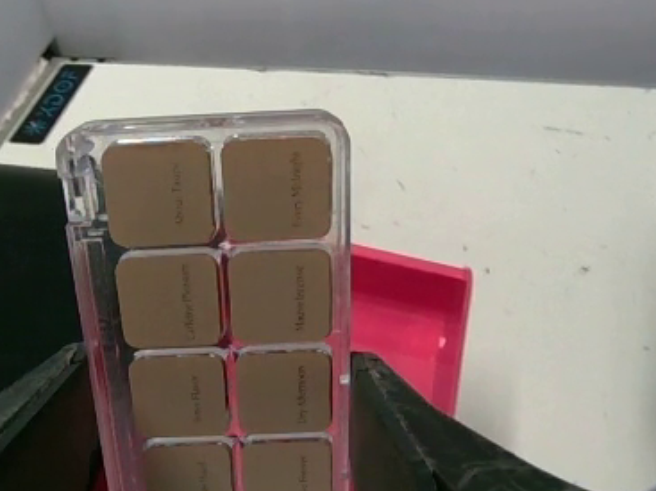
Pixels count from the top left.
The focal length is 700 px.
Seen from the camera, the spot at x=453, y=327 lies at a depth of 27.2 centimeters.
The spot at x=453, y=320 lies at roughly 27.3 centimeters from the camera.
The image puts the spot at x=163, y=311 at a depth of 12.7 centimeters.
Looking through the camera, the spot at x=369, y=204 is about 49.6 centimeters away.
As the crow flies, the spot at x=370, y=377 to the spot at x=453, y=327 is 15.4 centimeters.
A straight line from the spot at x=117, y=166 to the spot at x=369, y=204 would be 38.3 centimeters long.
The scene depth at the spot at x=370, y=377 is 12.4 centimeters.
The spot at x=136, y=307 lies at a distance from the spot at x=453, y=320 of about 17.0 centimeters.
